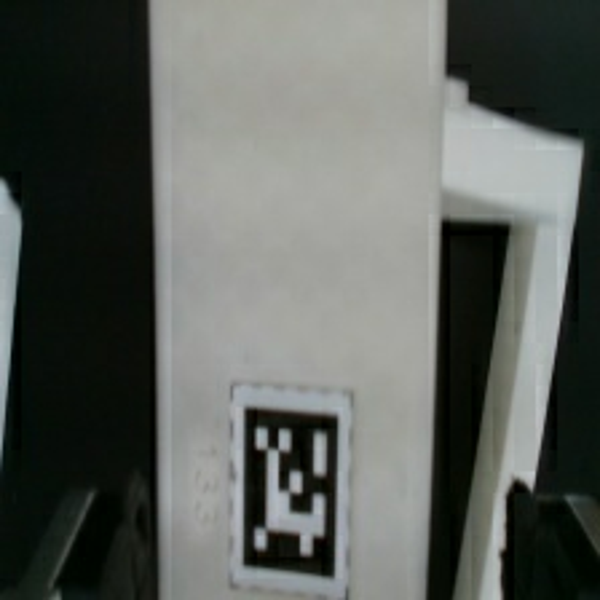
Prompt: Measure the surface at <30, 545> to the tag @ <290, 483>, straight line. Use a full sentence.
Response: The distance separating the surface at <30, 545> and the tag @ <290, 483> is roughly 24.9 cm.

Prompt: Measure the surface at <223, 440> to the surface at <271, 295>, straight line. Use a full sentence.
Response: The distance separating the surface at <223, 440> and the surface at <271, 295> is roughly 2.0 cm.

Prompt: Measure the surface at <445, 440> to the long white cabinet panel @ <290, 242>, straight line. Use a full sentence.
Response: The distance separating the surface at <445, 440> and the long white cabinet panel @ <290, 242> is roughly 20.4 cm.

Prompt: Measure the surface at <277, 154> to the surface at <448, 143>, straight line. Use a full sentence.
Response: The distance separating the surface at <277, 154> and the surface at <448, 143> is roughly 16.7 cm.

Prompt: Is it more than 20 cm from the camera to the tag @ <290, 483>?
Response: no

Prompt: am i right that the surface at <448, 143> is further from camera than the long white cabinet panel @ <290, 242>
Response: yes

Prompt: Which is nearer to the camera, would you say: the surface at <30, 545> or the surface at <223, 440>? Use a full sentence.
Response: Of the surface at <30, 545> and the surface at <223, 440>, nearest the camera position is the surface at <223, 440>.

